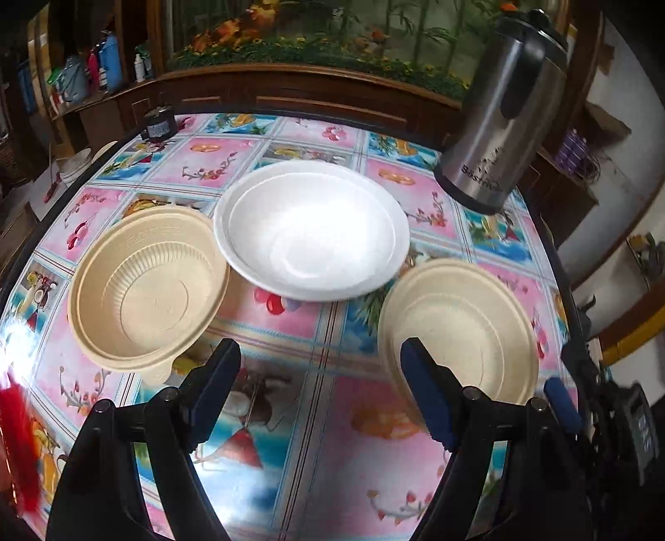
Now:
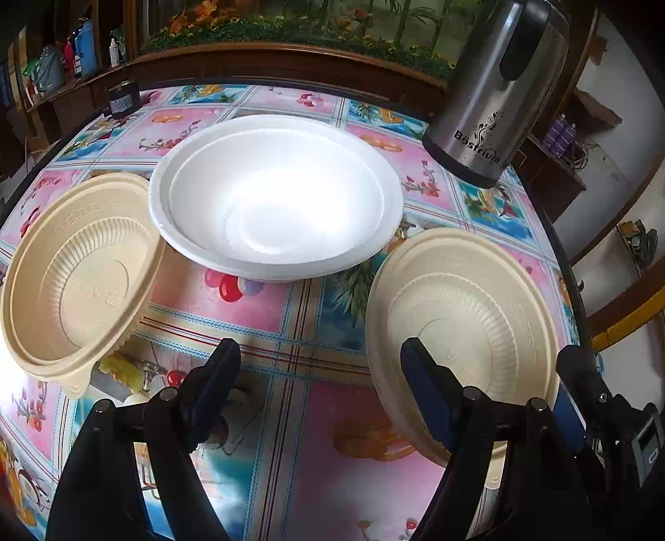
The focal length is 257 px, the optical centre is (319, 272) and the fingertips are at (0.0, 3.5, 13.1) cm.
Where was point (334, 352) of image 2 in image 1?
[354, 354]
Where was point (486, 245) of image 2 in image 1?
[481, 273]
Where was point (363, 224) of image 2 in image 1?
[378, 257]
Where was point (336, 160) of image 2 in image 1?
[358, 201]
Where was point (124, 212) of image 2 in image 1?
[182, 238]
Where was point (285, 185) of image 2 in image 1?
[318, 221]
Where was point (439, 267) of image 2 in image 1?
[440, 289]
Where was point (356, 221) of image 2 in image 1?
[373, 255]
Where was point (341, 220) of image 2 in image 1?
[361, 253]
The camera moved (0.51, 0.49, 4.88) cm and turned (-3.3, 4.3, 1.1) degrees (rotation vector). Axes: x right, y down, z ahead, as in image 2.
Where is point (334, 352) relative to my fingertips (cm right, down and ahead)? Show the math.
Match in image 1: (354, 354)
Lens distortion: too large to triangulate
Estimated depth ≈ 14.4 cm
Right of the camera = (x - centre x) · depth / focal length = (334 - 319) · 14.4 / 257 = 0.8 cm
Down from the camera = (y - centre y) · depth / focal length = (352 - 272) · 14.4 / 257 = 4.5 cm
Offset = (right, down, depth) - fingertips = (0.8, 4.5, 14.4) - (0.0, 3.5, 13.1) = (0.8, 1.0, 1.3) cm
Between the fingers? maybe
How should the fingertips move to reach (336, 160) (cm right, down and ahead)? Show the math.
Match in image 1: (358, 201)
Lens distortion: too large to triangulate
Estimated depth ≈ 17.6 cm
Right of the camera ≈ 1.2 cm
Down from the camera ≈ -8.3 cm
Offset = (right, down, depth) - fingertips = (1.2, -8.3, 17.6) - (0.0, 3.5, 13.1) = (1.2, -11.8, 4.5) cm
Between the fingers? no
